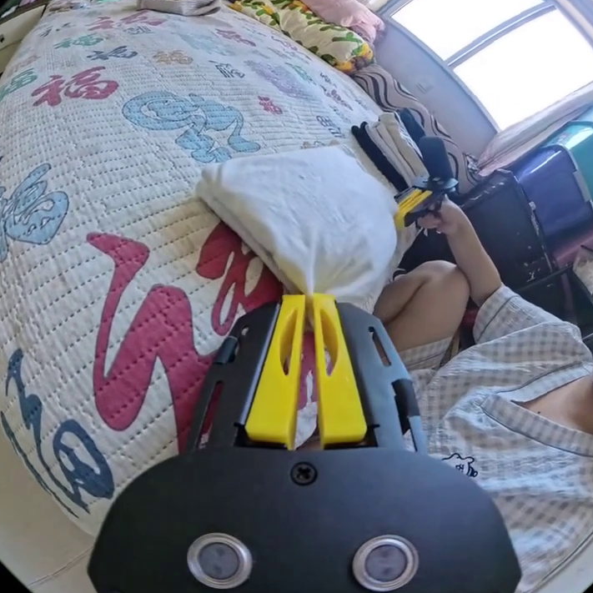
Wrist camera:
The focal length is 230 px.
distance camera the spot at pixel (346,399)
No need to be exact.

The spot at pixel (346,399) has a depth from the camera of 7 cm.

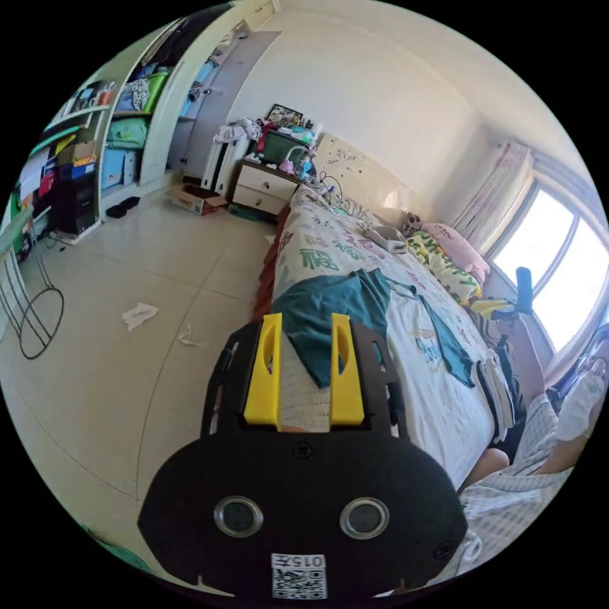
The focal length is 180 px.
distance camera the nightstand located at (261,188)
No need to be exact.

The nightstand located at (261,188) has a depth from the camera of 124 cm.

